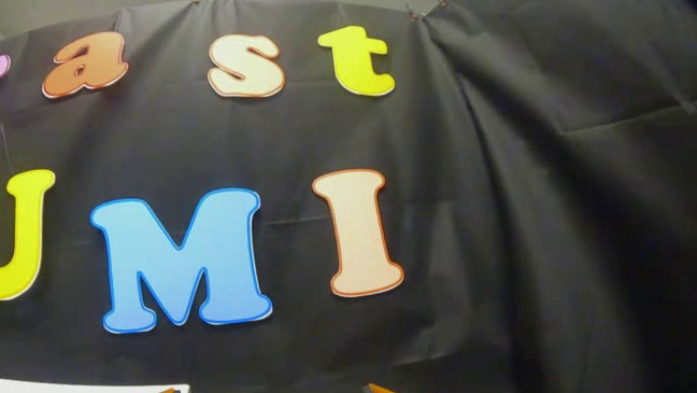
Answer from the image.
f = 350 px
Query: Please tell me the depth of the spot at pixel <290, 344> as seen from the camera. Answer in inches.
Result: I'd estimate 25.5 inches.
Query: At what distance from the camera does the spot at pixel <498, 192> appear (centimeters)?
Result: I'd estimate 82.9 centimeters.
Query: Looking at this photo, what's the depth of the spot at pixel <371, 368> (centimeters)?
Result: Roughly 67.1 centimeters from the viewpoint.
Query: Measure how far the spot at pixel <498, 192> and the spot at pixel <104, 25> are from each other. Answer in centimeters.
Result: I get 115.4 centimeters.
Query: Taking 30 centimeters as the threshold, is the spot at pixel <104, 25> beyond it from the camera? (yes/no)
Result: Yes.
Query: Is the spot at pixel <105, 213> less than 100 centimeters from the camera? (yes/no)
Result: Yes.
